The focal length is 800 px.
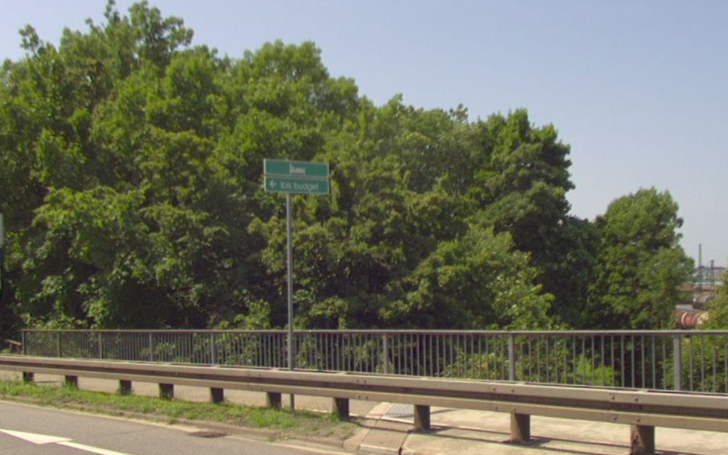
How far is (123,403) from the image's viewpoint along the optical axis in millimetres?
12898

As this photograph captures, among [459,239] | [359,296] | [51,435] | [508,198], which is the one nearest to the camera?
[51,435]

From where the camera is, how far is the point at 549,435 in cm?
887

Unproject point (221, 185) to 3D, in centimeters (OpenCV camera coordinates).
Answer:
(-371, -106, 2094)

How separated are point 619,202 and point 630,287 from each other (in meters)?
8.12

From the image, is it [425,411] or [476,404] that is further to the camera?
[425,411]

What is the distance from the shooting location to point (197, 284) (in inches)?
871

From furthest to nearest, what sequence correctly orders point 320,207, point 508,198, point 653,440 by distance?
point 508,198, point 320,207, point 653,440

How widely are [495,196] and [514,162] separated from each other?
4.44 metres

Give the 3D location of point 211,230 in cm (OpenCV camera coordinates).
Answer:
(-392, 8, 2047)

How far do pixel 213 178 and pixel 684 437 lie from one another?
17553mm

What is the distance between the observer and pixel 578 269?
168ft

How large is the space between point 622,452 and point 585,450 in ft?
1.21

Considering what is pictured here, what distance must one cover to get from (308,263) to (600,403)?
12.2 metres

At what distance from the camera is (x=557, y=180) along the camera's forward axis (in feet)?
176

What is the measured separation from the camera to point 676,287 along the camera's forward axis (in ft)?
202

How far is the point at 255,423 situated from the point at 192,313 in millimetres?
12299

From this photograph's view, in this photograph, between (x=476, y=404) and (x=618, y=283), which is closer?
(x=476, y=404)

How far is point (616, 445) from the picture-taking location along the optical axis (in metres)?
8.12

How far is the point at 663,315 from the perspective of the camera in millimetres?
61860

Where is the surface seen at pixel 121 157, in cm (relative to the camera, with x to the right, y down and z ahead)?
(-801, -223, 2631)

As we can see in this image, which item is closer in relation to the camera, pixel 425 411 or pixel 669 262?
pixel 425 411

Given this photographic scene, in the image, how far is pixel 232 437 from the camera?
33.3ft
